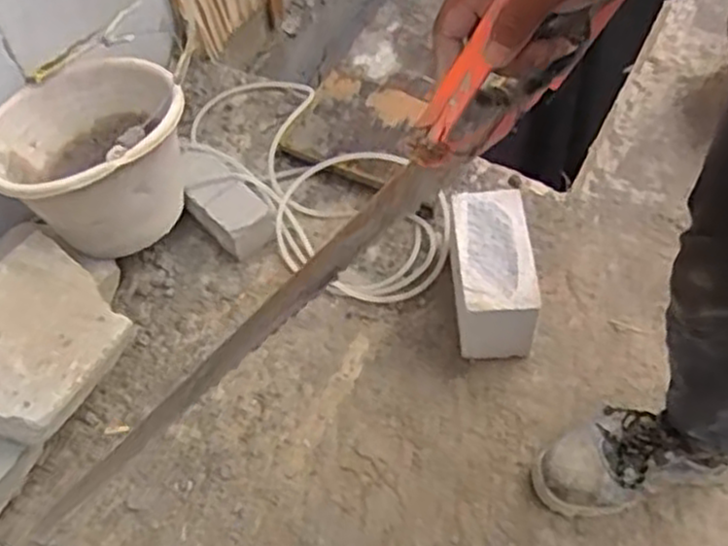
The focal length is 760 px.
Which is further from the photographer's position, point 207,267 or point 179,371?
point 207,267

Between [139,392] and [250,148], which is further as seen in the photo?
[250,148]

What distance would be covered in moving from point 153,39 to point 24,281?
1.918 ft

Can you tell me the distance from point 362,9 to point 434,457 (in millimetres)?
1565

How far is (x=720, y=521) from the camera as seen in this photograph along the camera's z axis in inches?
39.76

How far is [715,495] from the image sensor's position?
103.1 cm

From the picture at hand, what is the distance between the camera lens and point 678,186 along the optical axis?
1.313 m

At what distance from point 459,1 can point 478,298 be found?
0.634 metres

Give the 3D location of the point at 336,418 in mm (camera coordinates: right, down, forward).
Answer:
(-40, 211, 1104)

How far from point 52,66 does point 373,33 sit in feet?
2.010

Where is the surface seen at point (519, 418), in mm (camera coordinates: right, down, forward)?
(221, 206, 1087)

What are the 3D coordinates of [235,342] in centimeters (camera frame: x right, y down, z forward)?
(-8.9, 4.8, 52.5)

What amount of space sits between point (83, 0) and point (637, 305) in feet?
3.306

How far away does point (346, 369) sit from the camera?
1148 millimetres

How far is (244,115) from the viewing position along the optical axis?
1.466 m

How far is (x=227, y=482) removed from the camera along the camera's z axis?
3.437ft

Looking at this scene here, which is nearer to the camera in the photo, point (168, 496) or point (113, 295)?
point (168, 496)

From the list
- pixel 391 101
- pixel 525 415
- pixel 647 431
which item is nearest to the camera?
pixel 647 431

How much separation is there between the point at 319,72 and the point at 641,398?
4.510ft

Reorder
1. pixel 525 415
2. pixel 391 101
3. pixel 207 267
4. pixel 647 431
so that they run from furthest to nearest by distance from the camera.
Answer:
pixel 391 101 → pixel 207 267 → pixel 525 415 → pixel 647 431

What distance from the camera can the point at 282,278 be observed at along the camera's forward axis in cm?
123.3

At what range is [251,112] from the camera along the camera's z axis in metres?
1.473

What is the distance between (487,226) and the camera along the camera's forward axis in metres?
1.107
